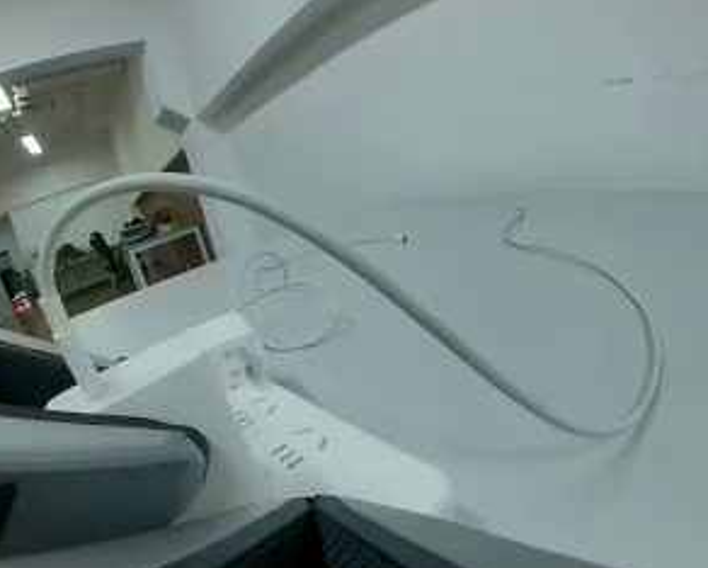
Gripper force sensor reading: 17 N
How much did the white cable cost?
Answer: Can't tell from the photo
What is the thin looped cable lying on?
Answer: The white surface
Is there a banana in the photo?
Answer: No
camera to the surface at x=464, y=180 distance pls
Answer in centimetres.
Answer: Close to 115.8 cm.
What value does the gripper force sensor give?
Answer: The gripper force sensor reads 17 N.
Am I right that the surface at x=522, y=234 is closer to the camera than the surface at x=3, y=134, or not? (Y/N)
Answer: Y.
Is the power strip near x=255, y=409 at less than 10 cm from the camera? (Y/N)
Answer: N.
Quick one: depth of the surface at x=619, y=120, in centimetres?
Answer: Its depth is about 74.1 cm.
